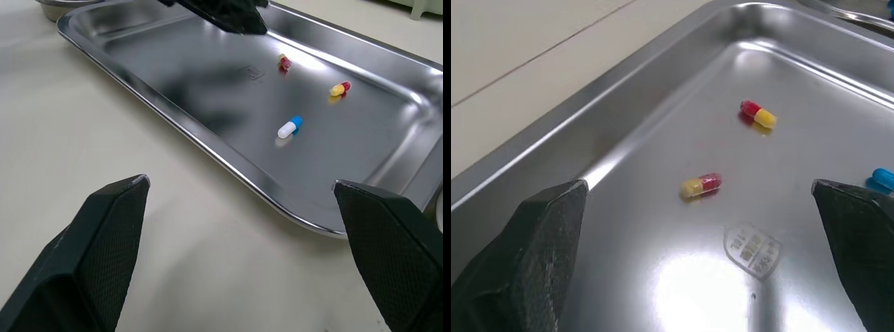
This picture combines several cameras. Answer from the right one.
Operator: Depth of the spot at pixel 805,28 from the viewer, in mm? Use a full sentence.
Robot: From the lens, the spot at pixel 805,28 is about 202 mm away.
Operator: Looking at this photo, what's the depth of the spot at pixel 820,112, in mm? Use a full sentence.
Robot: The depth at the spot at pixel 820,112 is 180 mm.
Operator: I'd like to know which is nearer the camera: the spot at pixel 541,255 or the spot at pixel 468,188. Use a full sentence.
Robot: The nearer to the camera, of the spot at pixel 541,255 and the spot at pixel 468,188, is the spot at pixel 541,255.
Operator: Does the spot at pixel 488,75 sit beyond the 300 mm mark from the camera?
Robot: no
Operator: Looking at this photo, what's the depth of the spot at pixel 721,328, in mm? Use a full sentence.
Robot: Looking through the camera, the spot at pixel 721,328 is about 112 mm away.
